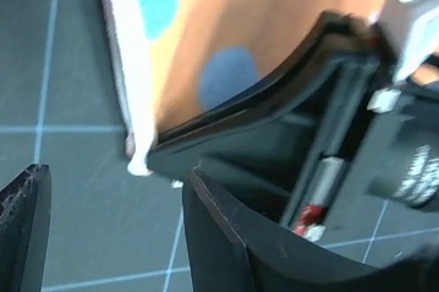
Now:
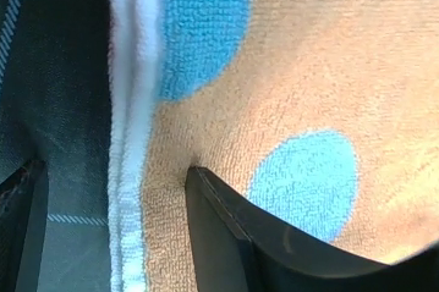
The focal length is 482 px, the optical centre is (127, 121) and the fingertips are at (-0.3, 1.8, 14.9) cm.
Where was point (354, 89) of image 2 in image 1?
[241, 18]
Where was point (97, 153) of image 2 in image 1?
[109, 80]
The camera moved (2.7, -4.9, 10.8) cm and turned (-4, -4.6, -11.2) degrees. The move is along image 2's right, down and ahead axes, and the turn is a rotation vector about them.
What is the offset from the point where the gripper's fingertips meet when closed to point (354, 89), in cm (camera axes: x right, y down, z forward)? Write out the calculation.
Same point in image 1: (241, 18)
Lens distortion: small
Corrected for the turn = (241, 18) rotated by (4, 4.6, 11.2) degrees = (307, 9)
Disparity in y = 9 - 89 = -80 px
Pixels from centre = 9 - 121 = -112 px
Depth = (focal length * move down - pixels from centre * move ahead) / disparity = (482 * (-4.9) - (-112) * 10.8) / (-80) = (-2361.8 - (-1209.6)) / (-80) = -1152.2 / (-80) = 14.4 cm
Right of the camera = (x - centre x) * depth / focal length = (354 - 127) * 14.4 / 482 = 6.8 cm
Down from the camera = (y - centre y) * depth / focal length = (89 - 121) * 14.4 / 482 = -1.0 cm
Offset = (right, down, depth) - fingertips = (6.8, -1.0, 14.4) - (-0.3, 1.8, 14.9) = (7.1, -2.8, -0.5) cm
Between the fingers? no
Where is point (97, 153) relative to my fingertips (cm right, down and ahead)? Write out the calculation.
Same point in image 1: (109, 80)
Lens distortion: small
Corrected for the turn = (109, 80) rotated by (4, 4.6, 11.2) degrees = (159, 47)
Disparity in y = 47 - 153 = -106 px
Pixels from centre = 47 - 121 = -74 px
Depth = (focal length * move down - pixels from centre * move ahead) / disparity = (482 * (-4.9) - (-74) * 10.8) / (-106) = (-2361.8 - (-799.2)) / (-106) = -1562.6 / (-106) = 14.7 cm
Right of the camera = (x - centre x) * depth / focal length = (97 - 127) * 14.7 / 482 = -0.9 cm
Down from the camera = (y - centre y) * depth / focal length = (153 - 121) * 14.7 / 482 = 1.0 cm
Offset = (right, down, depth) - fingertips = (-0.9, 1.0, 14.7) - (-0.3, 1.8, 14.9) = (-0.6, -0.8, -0.2) cm
Between the fingers? maybe
